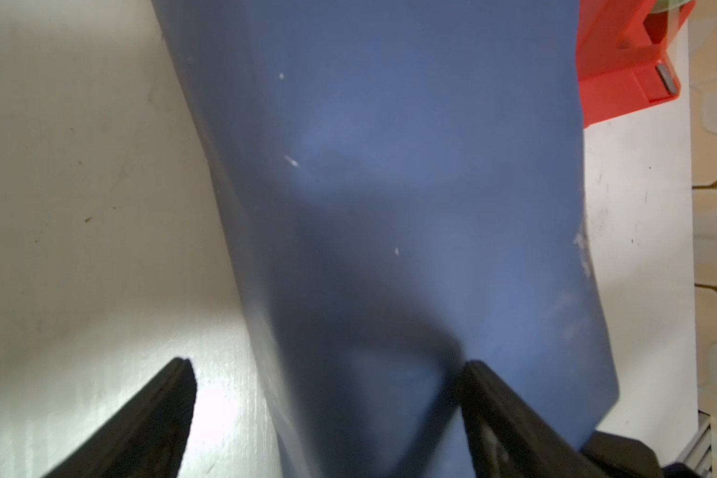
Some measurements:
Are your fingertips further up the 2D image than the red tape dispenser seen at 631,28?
no
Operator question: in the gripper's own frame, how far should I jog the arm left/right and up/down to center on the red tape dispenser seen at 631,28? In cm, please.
right 21.8 and up 8.9
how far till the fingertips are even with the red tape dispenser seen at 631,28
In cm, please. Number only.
18.5
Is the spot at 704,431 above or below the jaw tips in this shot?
below
